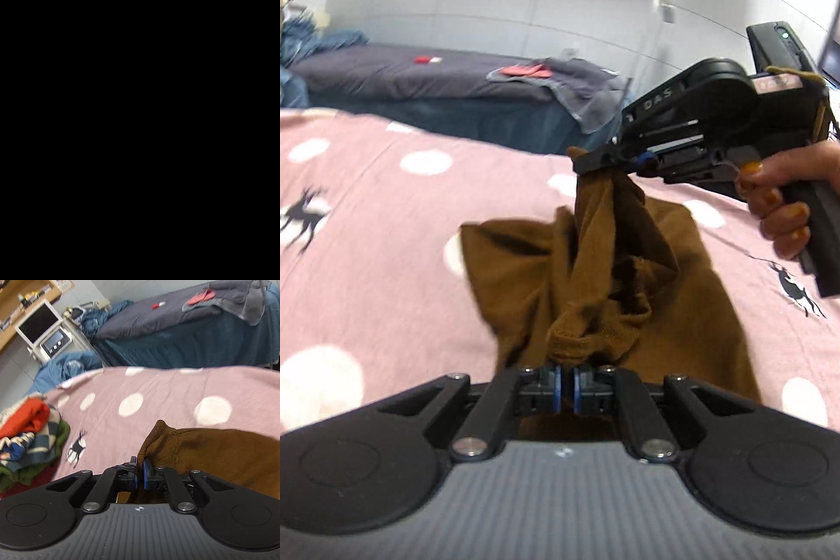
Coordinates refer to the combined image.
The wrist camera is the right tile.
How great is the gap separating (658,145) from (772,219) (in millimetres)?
91

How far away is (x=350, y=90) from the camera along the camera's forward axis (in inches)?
29.33

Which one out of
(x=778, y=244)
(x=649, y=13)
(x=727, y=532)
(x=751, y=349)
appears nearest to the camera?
(x=727, y=532)

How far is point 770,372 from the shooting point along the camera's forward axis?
0.257 meters

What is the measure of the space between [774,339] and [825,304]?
0.184 meters

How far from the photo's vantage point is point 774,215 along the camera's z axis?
0.544 feet

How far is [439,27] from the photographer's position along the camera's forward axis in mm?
1140

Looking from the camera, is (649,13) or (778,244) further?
(649,13)

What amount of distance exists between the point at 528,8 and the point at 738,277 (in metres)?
1.459

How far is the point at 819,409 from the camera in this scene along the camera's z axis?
0.754ft

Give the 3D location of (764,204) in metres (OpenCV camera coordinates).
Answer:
(0.127, -0.047, 0.167)

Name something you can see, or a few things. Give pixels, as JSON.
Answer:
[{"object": "pink spotted bedspread", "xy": [388, 267]}, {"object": "brown knit garment", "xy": [697, 274]}]

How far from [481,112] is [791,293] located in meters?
0.813

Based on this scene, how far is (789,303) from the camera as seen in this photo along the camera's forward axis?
0.335 meters

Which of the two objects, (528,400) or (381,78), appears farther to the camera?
(381,78)

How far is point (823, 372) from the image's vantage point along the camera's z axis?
267 mm

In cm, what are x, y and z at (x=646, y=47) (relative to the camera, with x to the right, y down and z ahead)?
(37.8, -101.1, 109.0)

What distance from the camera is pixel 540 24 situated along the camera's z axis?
110.1 centimetres
